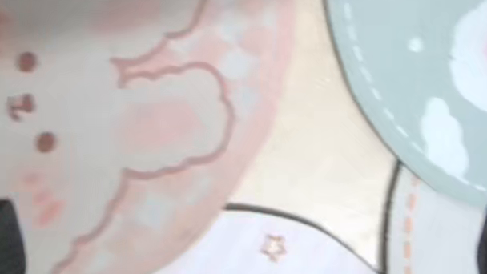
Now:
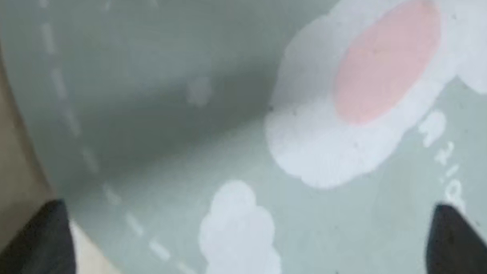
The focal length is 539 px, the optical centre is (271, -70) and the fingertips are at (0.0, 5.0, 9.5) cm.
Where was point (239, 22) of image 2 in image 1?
[432, 9]
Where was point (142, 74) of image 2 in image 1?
[388, 32]
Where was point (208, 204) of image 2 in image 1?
[424, 108]
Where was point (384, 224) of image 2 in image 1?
out of view
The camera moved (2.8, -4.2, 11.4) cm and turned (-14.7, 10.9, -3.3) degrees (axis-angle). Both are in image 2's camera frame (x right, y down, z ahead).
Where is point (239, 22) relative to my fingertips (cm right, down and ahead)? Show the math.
In image 1: (432, 9)
Lens distortion: small
Corrected for the turn = (432, 9) rotated by (14.7, -10.9, 3.3) degrees = (323, -125)
Disparity in y = -125 − 22 = -147 px
Pixels from centre = -125 − (-70) = -55 px
Depth = (focal length × move down − pixels from centre × move ahead) ÷ disparity = (539 × (-4.2) − (-55) × 11.4) ÷ (-147) = (-2263.8 − (-627)) ÷ (-147) = -1636.8 ÷ (-147) = 11.1 cm
Right of the camera = (x − centre x) × depth ÷ focal length = (239 − 271) × 11.1 ÷ 539 = -0.7 cm
Down from the camera = (y − centre y) × depth ÷ focal length = (22 − (-70)) × 11.1 ÷ 539 = 1.9 cm
Offset = (right, down, depth) − fingertips = (-0.7, 1.9, 11.1) − (0.0, 5.0, 9.5) = (-0.7, -3.1, 1.6) cm
Would the fingertips close on that exact spot? no
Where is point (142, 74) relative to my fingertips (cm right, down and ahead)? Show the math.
In image 1: (388, 32)
Lens distortion: small
Corrected for the turn = (388, 32) rotated by (14.7, -10.9, 3.3) degrees = (280, -105)
Disparity in y = -105 − 74 = -179 px
Pixels from centre = -105 − (-70) = -35 px
Depth = (focal length × move down − pixels from centre × move ahead) ÷ disparity = (539 × (-4.2) − (-35) × 11.4) ÷ (-179) = (-2263.8 − (-399)) ÷ (-179) = -1864.8 ÷ (-179) = 10.4 cm
Right of the camera ≈ -2.5 cm
Down from the camera ≈ 2.6 cm
Offset = (right, down, depth) − fingertips = (-2.5, 2.6, 10.4) − (0.0, 5.0, 9.5) = (-2.5, -2.4, 0.9) cm
Would the fingertips close on that exact spot? no
